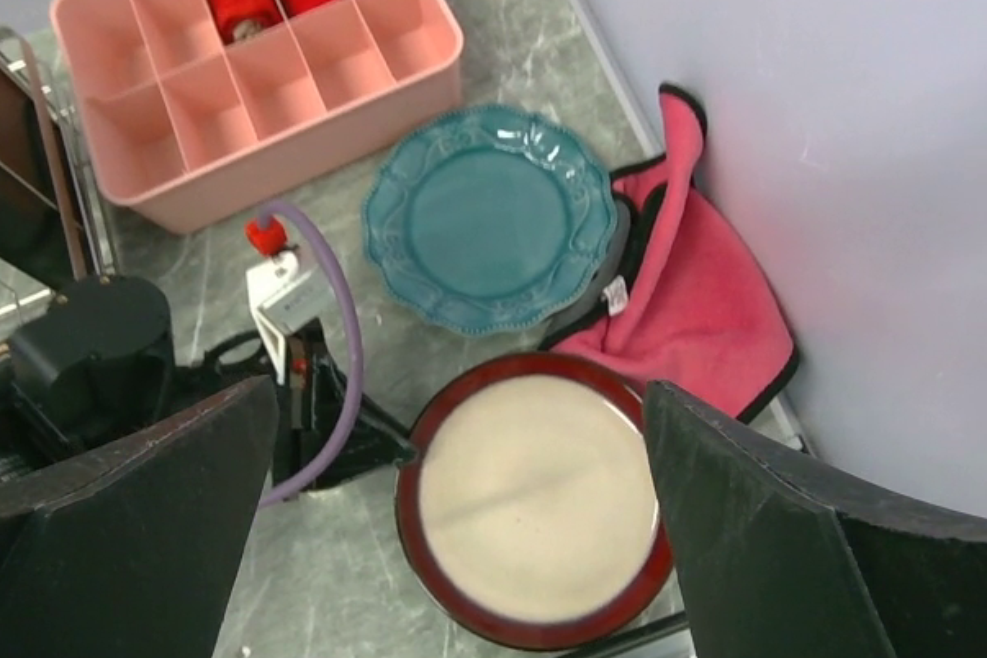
**Question:** Moving the gripper left: does that take it toward the teal plate at x=490, y=210? True or false?
**Answer:** False.

**Question:** quick check: gripper to the left of the red-rimmed cream plate at x=534, y=537? True or false?
**Answer:** True.

**Question:** Assess: does a 30 in forward motion of the gripper leave the fingertips short of the teal plate at x=490, y=210? True or false?
**Answer:** False.

**Question:** To be placed on the red-rimmed cream plate at x=534, y=537, does the teal plate at x=490, y=210 have to go down or up in the frame?
**Answer:** down

**Question:** Moving 2.3 in along the pointing direction, do the gripper's fingertips undershoot the red-rimmed cream plate at x=534, y=537? True or false?
**Answer:** True.

